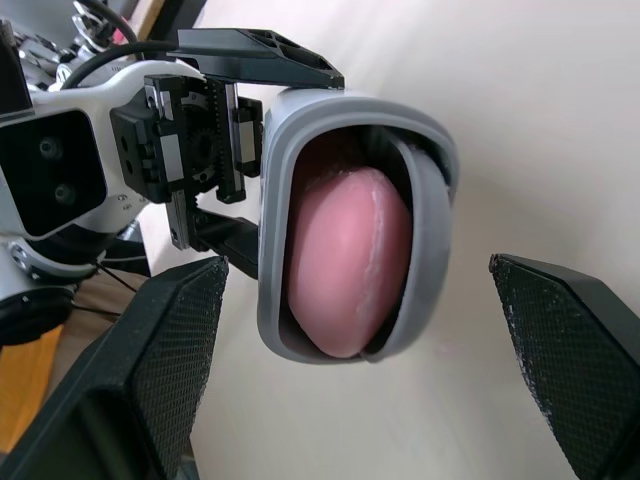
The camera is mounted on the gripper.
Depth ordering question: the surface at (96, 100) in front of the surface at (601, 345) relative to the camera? no
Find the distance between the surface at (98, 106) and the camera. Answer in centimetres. 15.8 cm
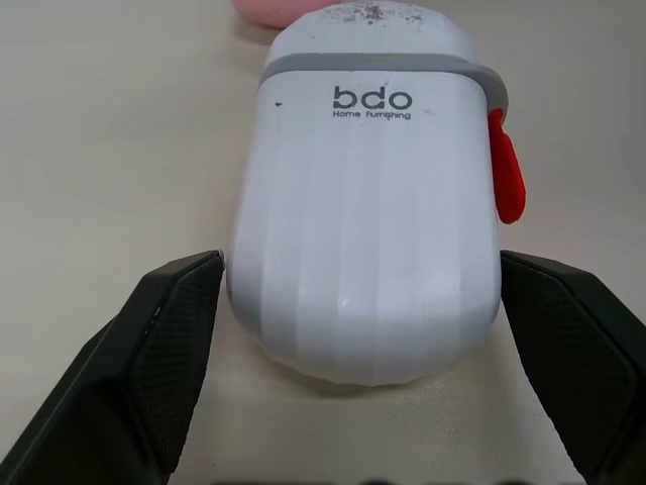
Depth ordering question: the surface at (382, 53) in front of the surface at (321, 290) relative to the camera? no
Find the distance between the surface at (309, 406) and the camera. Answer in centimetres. 8.6 cm
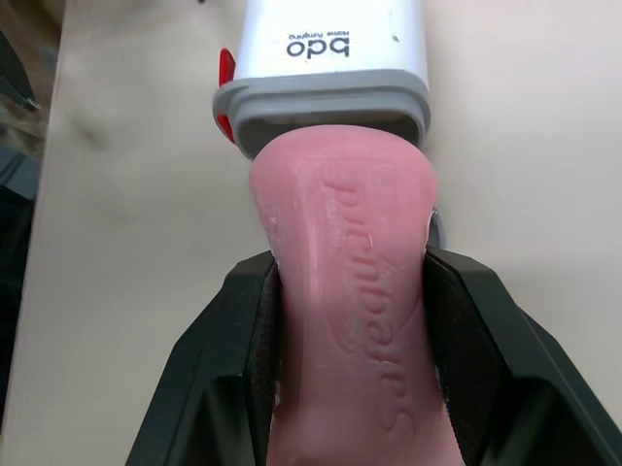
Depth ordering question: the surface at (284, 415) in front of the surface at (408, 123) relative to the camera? yes
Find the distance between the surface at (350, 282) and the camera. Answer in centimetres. 7.9 cm
